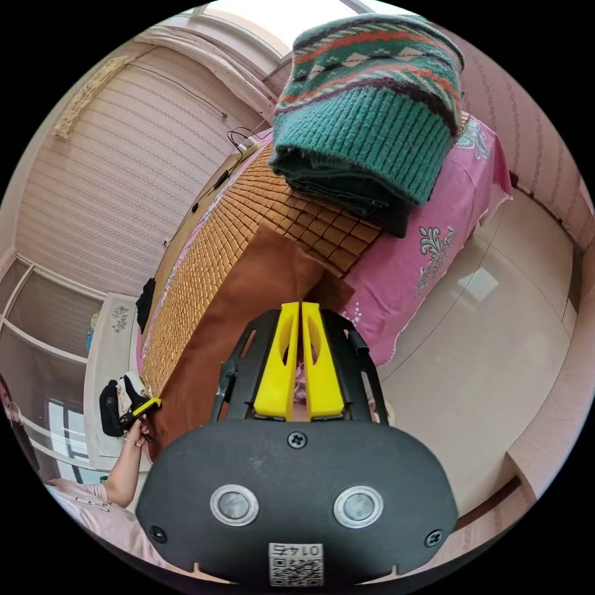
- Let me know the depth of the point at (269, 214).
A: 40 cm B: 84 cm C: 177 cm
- A
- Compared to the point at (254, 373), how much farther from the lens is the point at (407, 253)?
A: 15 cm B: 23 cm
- A
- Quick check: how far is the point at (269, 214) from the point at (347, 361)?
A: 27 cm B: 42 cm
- B
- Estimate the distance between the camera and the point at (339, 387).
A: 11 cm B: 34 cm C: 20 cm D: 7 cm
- D
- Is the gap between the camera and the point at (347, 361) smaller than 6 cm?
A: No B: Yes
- A
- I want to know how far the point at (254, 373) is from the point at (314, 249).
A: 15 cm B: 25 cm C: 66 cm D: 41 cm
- B
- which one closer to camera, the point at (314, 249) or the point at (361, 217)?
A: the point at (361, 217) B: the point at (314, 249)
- A
